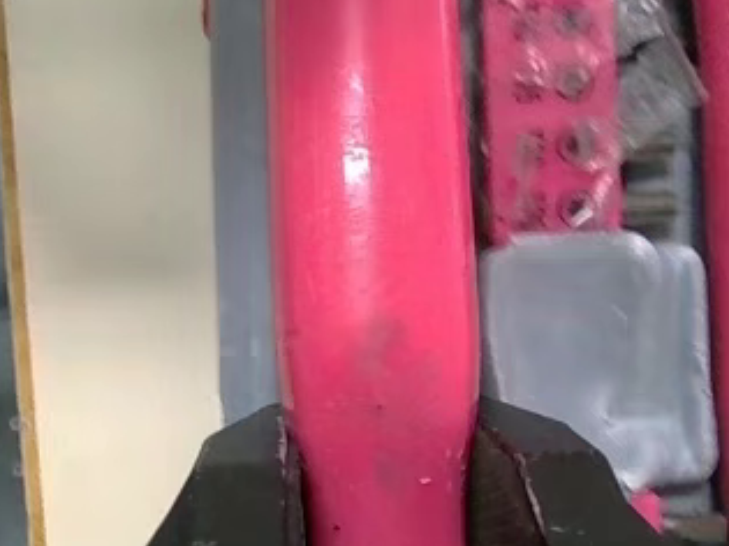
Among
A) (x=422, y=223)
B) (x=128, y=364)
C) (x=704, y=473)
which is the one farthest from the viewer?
(x=128, y=364)

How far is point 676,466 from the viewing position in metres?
0.110

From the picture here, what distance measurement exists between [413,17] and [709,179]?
0.150 feet

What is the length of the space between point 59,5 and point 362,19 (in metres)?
0.067

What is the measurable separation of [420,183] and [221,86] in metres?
0.037

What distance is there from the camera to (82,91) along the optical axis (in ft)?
0.453

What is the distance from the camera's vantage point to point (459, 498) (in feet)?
0.279

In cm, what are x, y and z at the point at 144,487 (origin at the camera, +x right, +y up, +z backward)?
(-3.3, -3.2, -13.0)

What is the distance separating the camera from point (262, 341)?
11.1cm

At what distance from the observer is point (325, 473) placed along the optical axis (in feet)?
0.277

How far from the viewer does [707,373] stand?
4.50 inches

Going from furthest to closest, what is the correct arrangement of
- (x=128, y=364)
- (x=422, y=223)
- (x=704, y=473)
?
(x=128, y=364) > (x=704, y=473) > (x=422, y=223)

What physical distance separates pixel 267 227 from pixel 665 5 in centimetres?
5.8

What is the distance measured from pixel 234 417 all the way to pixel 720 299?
0.203 ft

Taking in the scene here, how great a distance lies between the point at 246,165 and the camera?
0.115 metres

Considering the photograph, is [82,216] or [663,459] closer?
[663,459]

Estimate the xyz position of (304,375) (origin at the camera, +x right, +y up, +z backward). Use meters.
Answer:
(-0.006, -0.010, -0.088)

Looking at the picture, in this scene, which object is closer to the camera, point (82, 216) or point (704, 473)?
point (704, 473)

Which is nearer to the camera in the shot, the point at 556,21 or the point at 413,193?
the point at 413,193

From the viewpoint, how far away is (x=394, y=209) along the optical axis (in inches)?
3.57

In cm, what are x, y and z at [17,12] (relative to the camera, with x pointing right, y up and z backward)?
(-5.4, 4.1, -14.1)

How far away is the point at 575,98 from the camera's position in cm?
11.6
